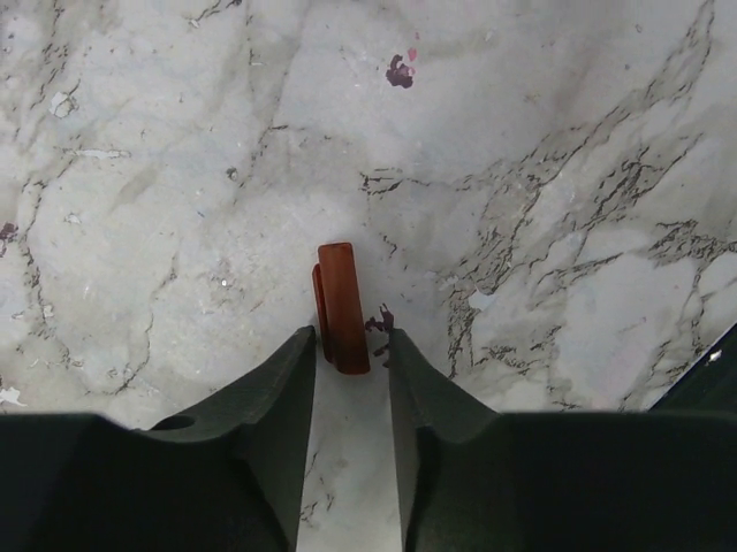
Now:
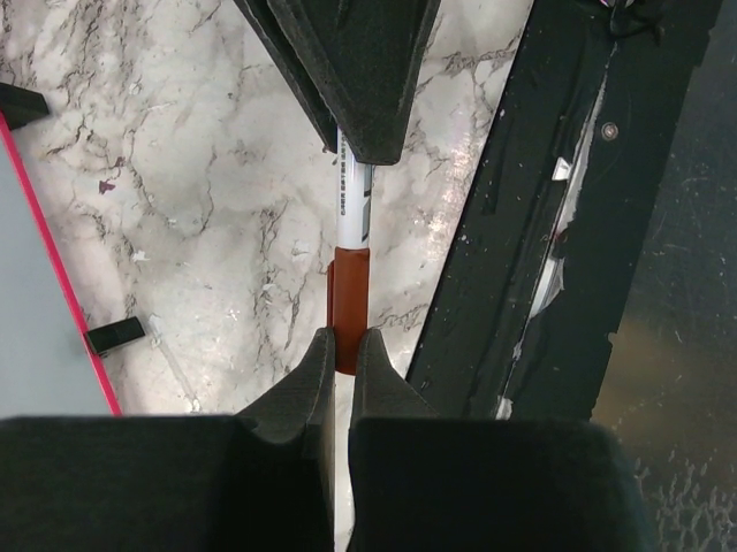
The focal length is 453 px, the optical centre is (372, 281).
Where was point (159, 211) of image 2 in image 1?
[58, 335]
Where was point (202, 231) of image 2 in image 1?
[119, 391]
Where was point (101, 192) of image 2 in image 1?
out of view
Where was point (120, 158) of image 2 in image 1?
[10, 226]
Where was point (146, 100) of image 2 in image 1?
[78, 135]
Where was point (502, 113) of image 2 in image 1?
[716, 358]
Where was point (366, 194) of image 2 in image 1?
moved
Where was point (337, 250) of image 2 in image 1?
moved
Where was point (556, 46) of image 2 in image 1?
out of view
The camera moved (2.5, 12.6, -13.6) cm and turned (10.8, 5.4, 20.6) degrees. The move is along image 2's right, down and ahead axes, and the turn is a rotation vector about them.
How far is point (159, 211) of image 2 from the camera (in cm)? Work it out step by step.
Match in image 1: (58, 335)
Lens distortion: small
Without the rotation = (58, 335) rotated by (-10.8, -5.4, -20.6) degrees = (28, 564)
Parallax in y = 564 - 211 = 353 px
Pixels from centre = 564 - 281 = 283 px
Depth = (focal length × move down - pixels from centre × move ahead) / parallax = (453 × 12.6 - 283 × (-13.6)) / 353 = (5707.8 - (-3848.8)) / 353 = 9556.6 / 353 = 27.1 cm
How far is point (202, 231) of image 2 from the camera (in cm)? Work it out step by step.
Match in image 1: (119, 391)
Lens distortion: small
Without the rotation = (119, 391) rotated by (-10.8, -5.4, -20.6) degrees = (115, 601)
Parallax in y = 601 - 231 = 370 px
Pixels from centre = 601 - 281 = 320 px
Depth = (focal length × move down - pixels from centre × move ahead) / parallax = (453 × 12.6 - 320 × (-13.6)) / 370 = (5707.8 - (-4352)) / 370 = 10059.8 / 370 = 27.2 cm
